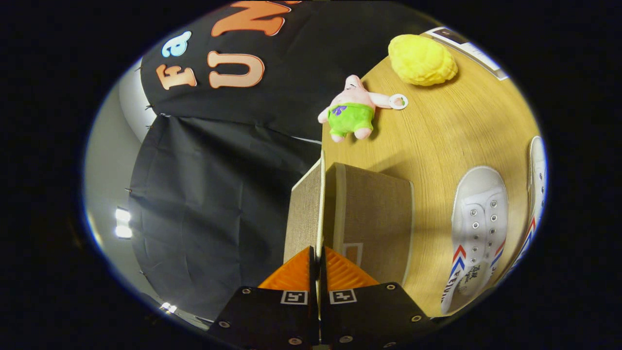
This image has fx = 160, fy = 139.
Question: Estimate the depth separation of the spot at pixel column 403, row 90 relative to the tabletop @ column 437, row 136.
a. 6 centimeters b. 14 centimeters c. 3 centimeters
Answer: a. 6 centimeters

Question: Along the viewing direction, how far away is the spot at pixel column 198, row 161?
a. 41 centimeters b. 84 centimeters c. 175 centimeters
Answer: b. 84 centimeters

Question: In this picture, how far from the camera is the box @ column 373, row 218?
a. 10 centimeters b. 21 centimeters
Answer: b. 21 centimeters

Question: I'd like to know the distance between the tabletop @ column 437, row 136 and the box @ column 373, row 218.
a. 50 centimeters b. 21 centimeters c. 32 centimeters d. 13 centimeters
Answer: b. 21 centimeters

